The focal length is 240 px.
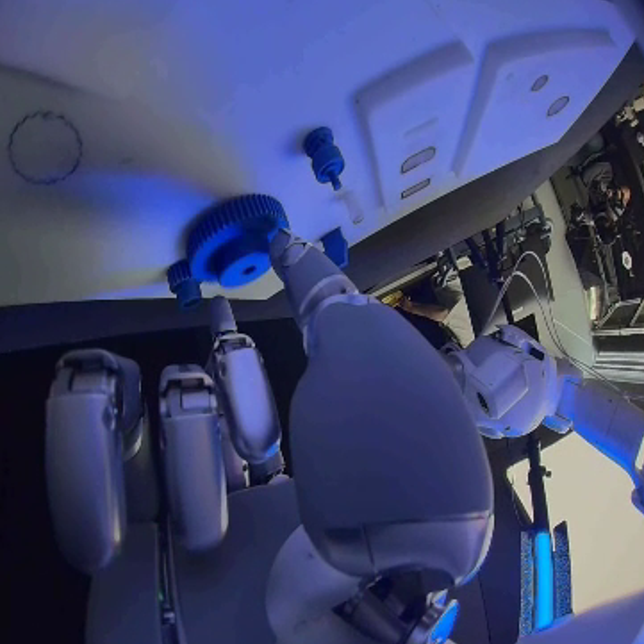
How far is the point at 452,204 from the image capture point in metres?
0.264

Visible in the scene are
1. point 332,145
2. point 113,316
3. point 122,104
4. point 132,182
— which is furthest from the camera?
point 113,316

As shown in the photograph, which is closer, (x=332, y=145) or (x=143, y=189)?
(x=143, y=189)

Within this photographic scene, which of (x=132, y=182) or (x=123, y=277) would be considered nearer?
(x=132, y=182)

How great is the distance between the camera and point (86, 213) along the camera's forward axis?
0.192ft

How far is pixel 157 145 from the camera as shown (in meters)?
0.059

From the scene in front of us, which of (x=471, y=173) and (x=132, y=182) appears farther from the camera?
(x=471, y=173)

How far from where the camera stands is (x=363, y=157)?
4.79 inches

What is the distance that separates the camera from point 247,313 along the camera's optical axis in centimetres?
35.0

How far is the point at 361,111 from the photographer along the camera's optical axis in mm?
86

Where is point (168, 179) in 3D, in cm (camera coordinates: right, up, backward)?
(-5.6, 4.5, -7.4)

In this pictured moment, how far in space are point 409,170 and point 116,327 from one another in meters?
0.255

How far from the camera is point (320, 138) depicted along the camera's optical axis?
0.092 m

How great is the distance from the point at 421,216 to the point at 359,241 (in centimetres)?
8.2

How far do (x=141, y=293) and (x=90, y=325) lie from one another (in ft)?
0.233

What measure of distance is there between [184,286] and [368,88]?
0.125m

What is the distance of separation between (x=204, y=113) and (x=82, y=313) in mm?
157

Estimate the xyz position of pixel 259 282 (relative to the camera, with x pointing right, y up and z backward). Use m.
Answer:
(-0.062, 0.032, -0.233)

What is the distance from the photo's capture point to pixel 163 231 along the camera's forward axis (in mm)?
96

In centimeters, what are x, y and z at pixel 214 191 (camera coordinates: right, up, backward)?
(-4.6, 4.7, -9.4)

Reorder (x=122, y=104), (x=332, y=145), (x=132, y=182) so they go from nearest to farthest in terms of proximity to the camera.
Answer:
(x=122, y=104), (x=132, y=182), (x=332, y=145)

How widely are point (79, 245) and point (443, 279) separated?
1576 millimetres

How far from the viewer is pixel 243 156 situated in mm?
85
